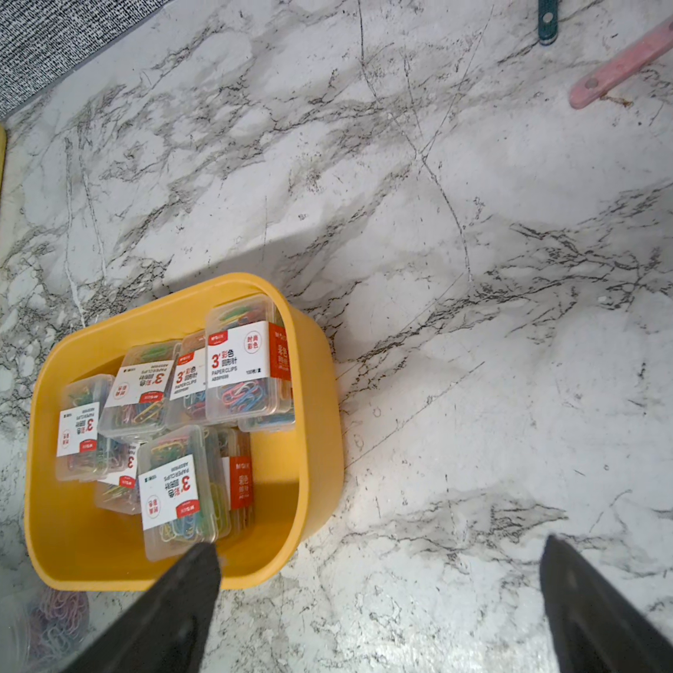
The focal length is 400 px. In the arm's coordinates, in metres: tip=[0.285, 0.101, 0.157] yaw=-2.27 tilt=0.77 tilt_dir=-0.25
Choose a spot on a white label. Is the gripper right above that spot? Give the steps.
White label: pixel (169, 494)
Going straight down, the gripper lands at: (483, 492)
Gap right in the picture ~ -0.188 m
Gap up in the picture ~ -0.005 m
Picture right, in the arm's axes = (cos(yaw), sin(yaw)) = (cos(-2.27), sin(-2.27)) = (-0.644, -0.765)
Picture up, in the arm's axes = (-sin(yaw), cos(yaw)) = (0.765, -0.644)
Move = gap right * picture right + gap up * picture up = -0.188 * (-0.644, -0.765) + (-0.005) * (0.765, -0.644) = (0.117, 0.147) m
Target = tip + move = (0.285, 0.101) + (0.117, 0.147) = (0.402, 0.248) m
Distance to move = sqrt(0.117**2 + 0.147**2) = 0.188 m
Lined up (within 0.02 m)? 0.188 >= 0.02, so no
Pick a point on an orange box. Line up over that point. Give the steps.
Orange box: pixel (83, 541)
Going straight down, the gripper lands at: (483, 492)
Gap right in the picture ~ -0.293 m
Gap up in the picture ~ -0.045 m
Picture right, in the arm's axes = (cos(yaw), sin(yaw)) = (cos(-2.27), sin(-2.27)) = (-0.644, -0.765)
Picture up, in the arm's axes = (-sin(yaw), cos(yaw)) = (0.765, -0.644)
Move = gap right * picture right + gap up * picture up = -0.293 * (-0.644, -0.765) + (-0.045) * (0.765, -0.644) = (0.154, 0.253) m
Target = tip + move = (0.285, 0.101) + (0.154, 0.253) = (0.439, 0.354) m
Distance to move = sqrt(0.154**2 + 0.253**2) = 0.296 m
Already lined up (within 0.02 m)? 0.296 >= 0.02, so no
